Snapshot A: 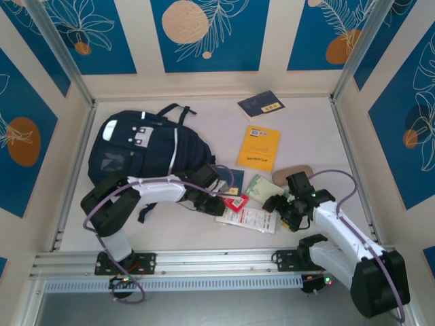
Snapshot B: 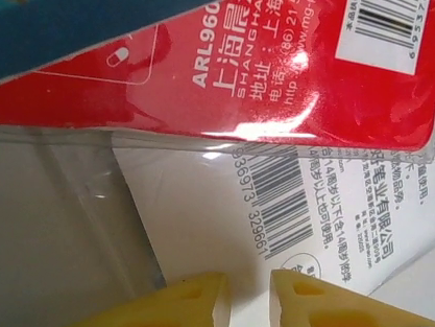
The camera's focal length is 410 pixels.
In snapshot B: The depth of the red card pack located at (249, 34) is 69mm.
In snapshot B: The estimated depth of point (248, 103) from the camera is 74mm.
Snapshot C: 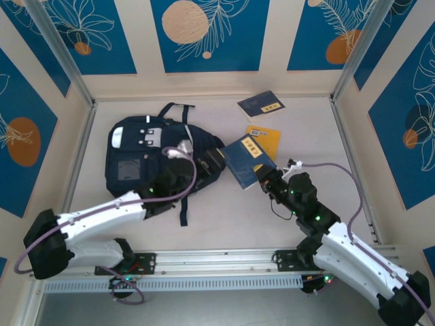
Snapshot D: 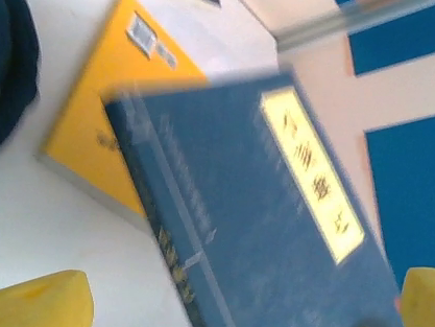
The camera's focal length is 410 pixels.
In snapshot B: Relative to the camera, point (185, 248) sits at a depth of 91mm.
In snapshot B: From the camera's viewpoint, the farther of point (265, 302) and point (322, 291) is point (265, 302).
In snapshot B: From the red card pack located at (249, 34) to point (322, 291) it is 50mm.
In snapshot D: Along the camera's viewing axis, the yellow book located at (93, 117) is 347mm out.
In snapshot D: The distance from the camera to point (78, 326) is 92mm.
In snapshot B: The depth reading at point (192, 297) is 81mm.
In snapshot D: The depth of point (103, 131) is 353mm.
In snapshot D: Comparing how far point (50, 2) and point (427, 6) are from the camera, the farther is point (427, 6).
